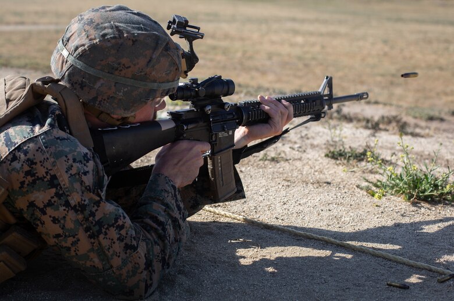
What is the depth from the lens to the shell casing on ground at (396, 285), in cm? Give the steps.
Opposite edges: (386, 283), (409, 287)
Physical size across the view ≈ 14.5 cm
Apparent size = √((409 − 386)² + (287 − 283)²) = 23 px
Focal length ≈ 540 px
Depth = focal length × physical size / apparent size = 540 × 14.5 / 23 = 340.4 cm
